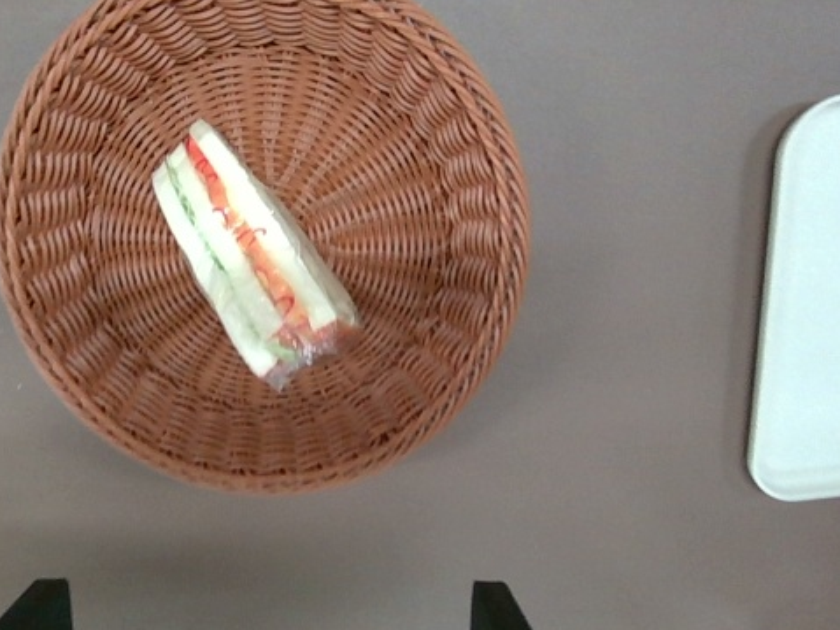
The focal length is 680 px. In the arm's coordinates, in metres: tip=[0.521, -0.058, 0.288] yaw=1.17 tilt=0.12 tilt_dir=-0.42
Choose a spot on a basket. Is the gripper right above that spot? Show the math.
Basket: at (351, 104)
Going straight down, the gripper lands at: (306, 326)
Error right in the picture ≈ 0.029 m
Error up in the picture ≈ 0.133 m
Picture right, in the arm's axes = (cos(yaw), sin(yaw)) = (cos(1.17), sin(1.17)) = (0.390, 0.921)
Picture up, in the arm's axes = (-sin(yaw), cos(yaw)) = (-0.921, 0.390)
Move = error right × picture right + error up × picture up = 0.029 × (0.390, 0.921) + 0.133 × (-0.921, 0.390) = (-0.111, 0.079) m
Target = tip + move = (0.521, -0.058) + (-0.111, 0.079) = (0.410, 0.021) m
Distance to move = √((-0.111)² + 0.079²) = 0.136 m
Lined up (within 0.02 m)? 0.136 ≥ 0.02, so no
